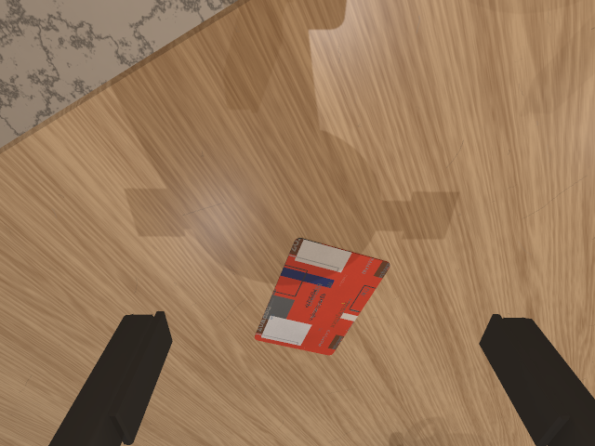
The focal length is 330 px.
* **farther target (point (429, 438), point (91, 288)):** point (429, 438)
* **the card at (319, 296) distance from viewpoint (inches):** 7.5
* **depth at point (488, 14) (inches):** 4.5
